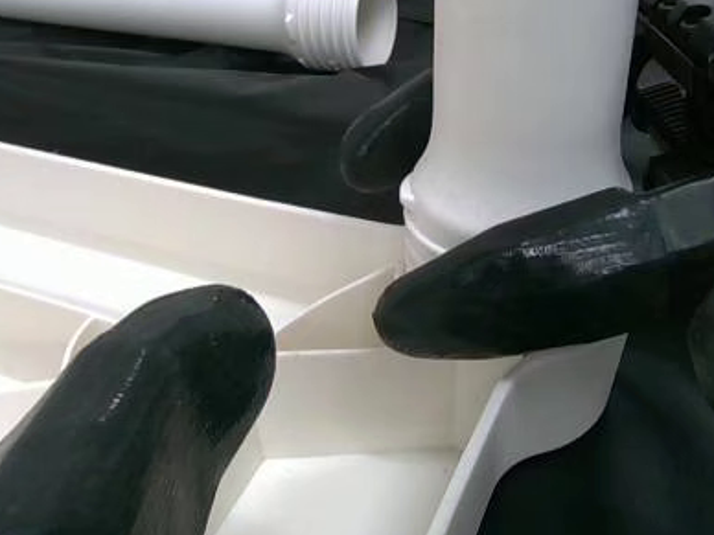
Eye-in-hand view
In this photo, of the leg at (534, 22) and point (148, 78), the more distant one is point (148, 78).
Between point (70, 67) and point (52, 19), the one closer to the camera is point (70, 67).
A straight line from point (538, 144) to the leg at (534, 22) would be 2.1 cm long.
